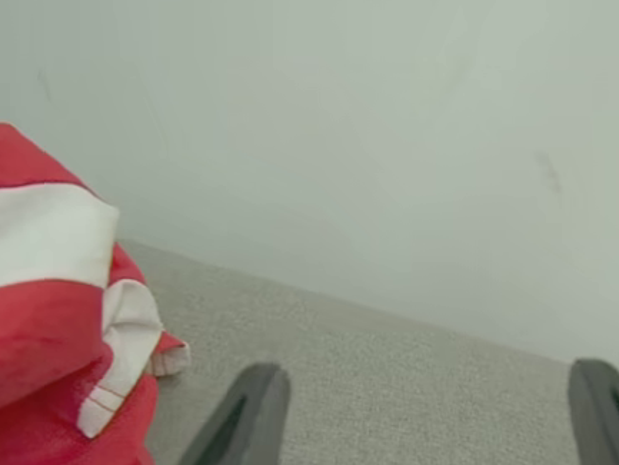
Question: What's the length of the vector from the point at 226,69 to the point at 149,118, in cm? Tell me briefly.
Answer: Just about 8.0 centimetres.

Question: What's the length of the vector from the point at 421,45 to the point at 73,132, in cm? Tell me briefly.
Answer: Just about 29.9 centimetres.

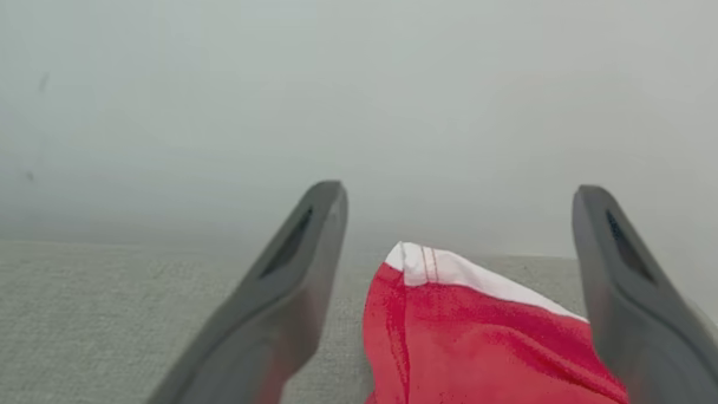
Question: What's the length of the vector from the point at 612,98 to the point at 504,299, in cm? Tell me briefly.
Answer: Just about 25.0 centimetres.

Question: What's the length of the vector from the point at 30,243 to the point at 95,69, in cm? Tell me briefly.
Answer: Just about 14.5 centimetres.

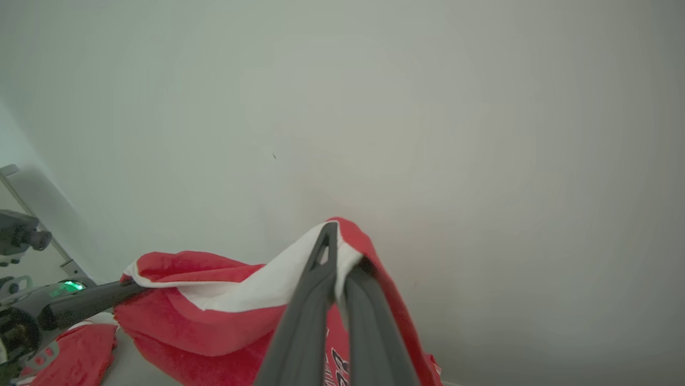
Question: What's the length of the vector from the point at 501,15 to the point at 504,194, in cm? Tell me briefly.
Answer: Just about 16.6 centimetres.

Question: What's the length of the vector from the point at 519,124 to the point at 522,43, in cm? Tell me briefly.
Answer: Just about 6.9 centimetres.

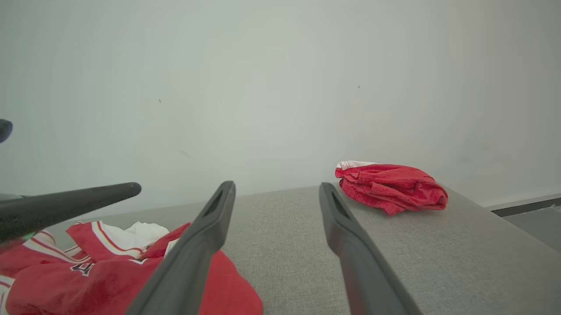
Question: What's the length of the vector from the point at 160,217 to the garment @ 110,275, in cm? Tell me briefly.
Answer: Just about 23.5 centimetres.

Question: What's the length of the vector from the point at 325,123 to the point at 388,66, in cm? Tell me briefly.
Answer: Just about 22.9 centimetres.

